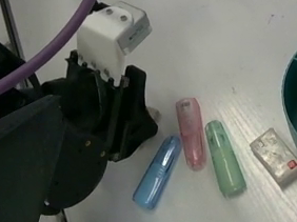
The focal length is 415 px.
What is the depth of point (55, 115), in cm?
14.1
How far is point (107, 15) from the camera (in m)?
0.38
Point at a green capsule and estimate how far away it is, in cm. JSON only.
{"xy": [222, 158], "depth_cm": 44.3}
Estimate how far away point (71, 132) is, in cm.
28.2
